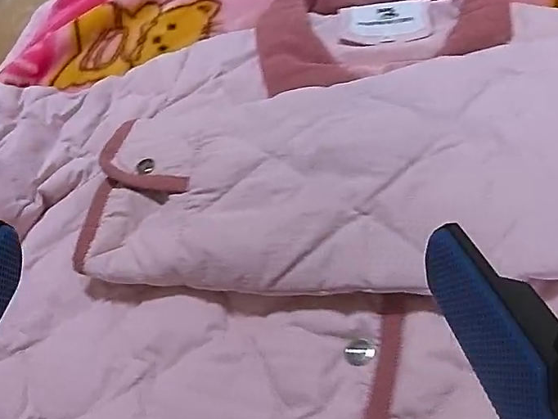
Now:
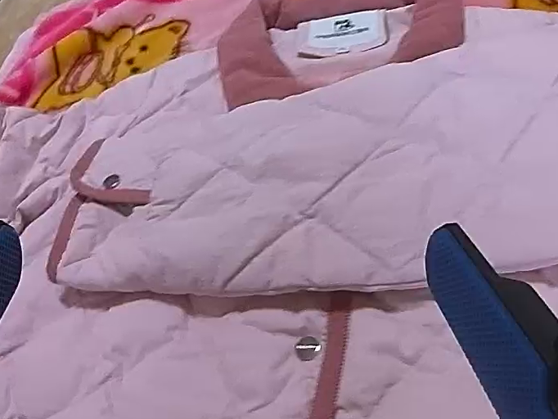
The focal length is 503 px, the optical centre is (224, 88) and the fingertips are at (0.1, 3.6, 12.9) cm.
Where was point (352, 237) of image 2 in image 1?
[410, 237]
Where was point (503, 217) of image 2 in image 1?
out of view
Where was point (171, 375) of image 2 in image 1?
[211, 378]
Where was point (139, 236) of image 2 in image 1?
[177, 226]
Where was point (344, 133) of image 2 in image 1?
[399, 126]
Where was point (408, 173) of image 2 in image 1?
[467, 171]
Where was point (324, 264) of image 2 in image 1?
[381, 265]
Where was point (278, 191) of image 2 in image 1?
[331, 185]
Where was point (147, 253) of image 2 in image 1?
[187, 246]
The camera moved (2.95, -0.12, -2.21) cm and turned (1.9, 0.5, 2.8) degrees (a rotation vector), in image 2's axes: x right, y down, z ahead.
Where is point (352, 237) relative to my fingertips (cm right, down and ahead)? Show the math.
Match in image 1: (410, 237)
Lens distortion: too large to triangulate
Estimated depth ≈ 26.3 cm
Right of the camera ≈ 7.1 cm
Down from the camera ≈ 8.2 cm
Offset = (right, down, depth) - fingertips = (7.1, 8.2, 26.3) - (0.1, 3.6, 12.9) = (7.0, 4.6, 13.4) cm
If I closed now, would that point be between the fingertips? no
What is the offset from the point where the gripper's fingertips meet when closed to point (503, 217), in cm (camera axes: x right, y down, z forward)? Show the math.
Match in image 1: out of view, so can't triangulate
Estimated depth ≈ 23.2 cm
Right of the camera ≈ 14.9 cm
Down from the camera ≈ 6.8 cm
Offset = (right, down, depth) - fingertips = (14.9, 6.8, 23.2) - (0.1, 3.6, 12.9) = (14.8, 3.2, 10.3) cm
If I closed now, would that point be between the fingertips? no
